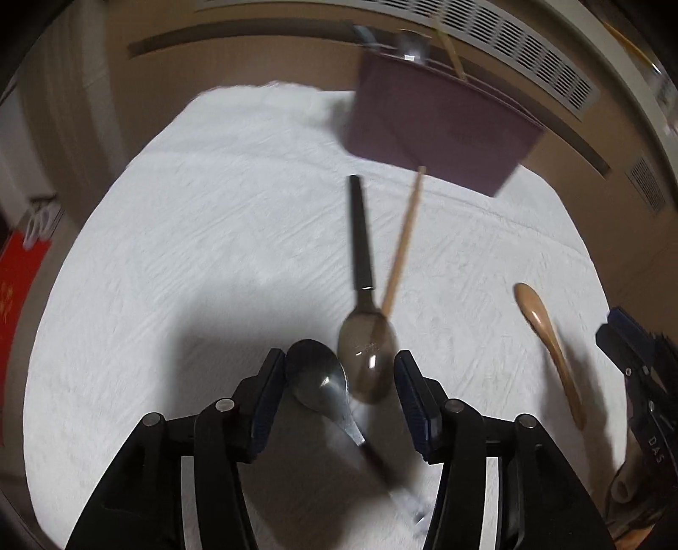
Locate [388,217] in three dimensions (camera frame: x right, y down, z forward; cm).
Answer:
(3.6, -5.1, 18.7)

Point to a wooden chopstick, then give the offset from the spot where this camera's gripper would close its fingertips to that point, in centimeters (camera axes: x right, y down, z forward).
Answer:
(403, 241), offset (4.5, -6.6, 4.7)

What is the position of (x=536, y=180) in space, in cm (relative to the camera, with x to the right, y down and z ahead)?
(32.6, -17.6, 31.4)

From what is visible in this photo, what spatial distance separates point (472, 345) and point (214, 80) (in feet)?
1.462

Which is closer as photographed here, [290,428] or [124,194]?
[290,428]

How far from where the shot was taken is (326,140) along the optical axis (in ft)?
0.743

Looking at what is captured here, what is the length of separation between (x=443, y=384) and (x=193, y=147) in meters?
0.279

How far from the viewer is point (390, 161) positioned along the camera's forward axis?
222mm

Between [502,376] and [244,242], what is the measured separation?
0.189m

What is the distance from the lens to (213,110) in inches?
9.21

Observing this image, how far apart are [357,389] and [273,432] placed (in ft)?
0.148

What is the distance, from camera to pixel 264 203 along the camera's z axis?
0.564 ft

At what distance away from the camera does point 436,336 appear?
0.482 feet

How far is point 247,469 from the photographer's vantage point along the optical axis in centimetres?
9.4

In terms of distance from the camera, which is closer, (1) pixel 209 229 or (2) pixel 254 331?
(2) pixel 254 331

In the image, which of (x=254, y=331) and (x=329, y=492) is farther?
(x=254, y=331)

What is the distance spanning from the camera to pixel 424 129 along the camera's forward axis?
0.614ft

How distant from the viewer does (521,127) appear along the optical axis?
0.160 m

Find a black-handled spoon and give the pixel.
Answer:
[369,364]

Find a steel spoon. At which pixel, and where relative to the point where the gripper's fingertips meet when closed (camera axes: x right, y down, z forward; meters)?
(320, 381), offset (-0.008, 0.006, -0.025)
